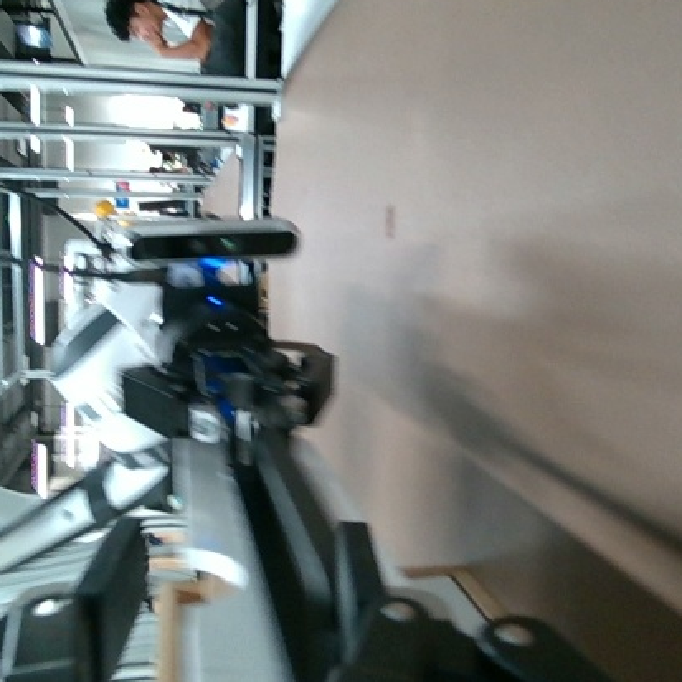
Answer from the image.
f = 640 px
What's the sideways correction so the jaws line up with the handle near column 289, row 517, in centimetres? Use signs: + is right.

1.3

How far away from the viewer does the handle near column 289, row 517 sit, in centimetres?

21.2

